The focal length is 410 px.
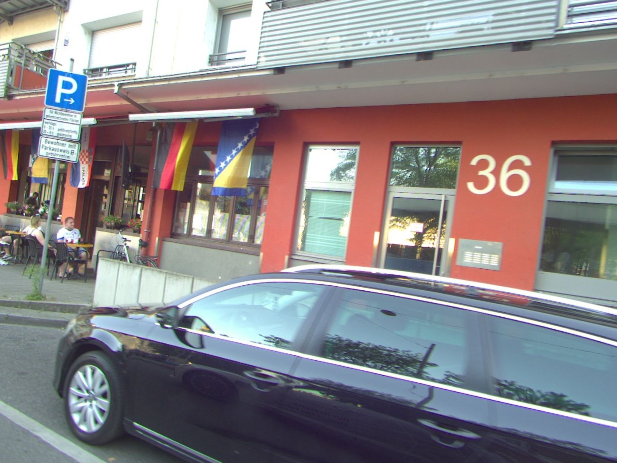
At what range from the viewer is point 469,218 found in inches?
247

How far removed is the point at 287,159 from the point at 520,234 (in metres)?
4.02

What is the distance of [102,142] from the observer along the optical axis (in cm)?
1023

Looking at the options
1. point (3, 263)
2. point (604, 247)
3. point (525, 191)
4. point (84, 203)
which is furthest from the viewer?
point (84, 203)

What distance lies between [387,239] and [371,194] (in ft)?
2.55

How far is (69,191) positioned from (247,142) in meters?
6.00

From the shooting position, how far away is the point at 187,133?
8506 mm

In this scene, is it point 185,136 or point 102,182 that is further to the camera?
point 102,182

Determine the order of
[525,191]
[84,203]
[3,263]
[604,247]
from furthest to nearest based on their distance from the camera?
[84,203] > [3,263] > [604,247] > [525,191]

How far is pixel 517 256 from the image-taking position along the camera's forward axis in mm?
5962

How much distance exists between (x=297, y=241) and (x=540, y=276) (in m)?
3.86

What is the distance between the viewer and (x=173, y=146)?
856 cm

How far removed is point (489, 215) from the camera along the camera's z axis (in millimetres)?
6169

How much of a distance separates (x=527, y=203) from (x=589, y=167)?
6.61 feet

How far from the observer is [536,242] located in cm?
589

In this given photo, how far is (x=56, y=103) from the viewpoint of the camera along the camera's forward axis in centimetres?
634

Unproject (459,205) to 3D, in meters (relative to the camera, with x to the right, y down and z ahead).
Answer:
(2.27, -0.37, 6.36)

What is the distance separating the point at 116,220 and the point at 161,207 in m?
1.67

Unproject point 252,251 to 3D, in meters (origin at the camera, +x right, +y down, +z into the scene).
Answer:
(-1.15, 0.39, 8.25)

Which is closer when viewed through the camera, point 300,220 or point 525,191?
point 525,191

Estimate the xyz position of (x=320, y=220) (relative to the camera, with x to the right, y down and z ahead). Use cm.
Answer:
(21, -18, 753)

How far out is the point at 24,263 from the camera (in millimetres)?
9997
